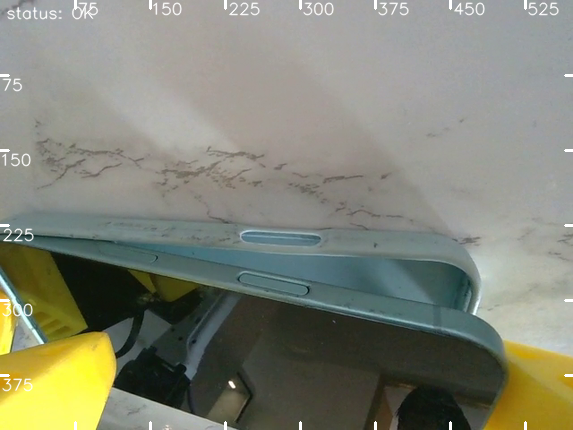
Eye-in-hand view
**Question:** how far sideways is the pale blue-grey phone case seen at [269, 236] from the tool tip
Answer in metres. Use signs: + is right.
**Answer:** -0.006

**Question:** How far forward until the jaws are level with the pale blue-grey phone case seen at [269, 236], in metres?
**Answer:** 0.020

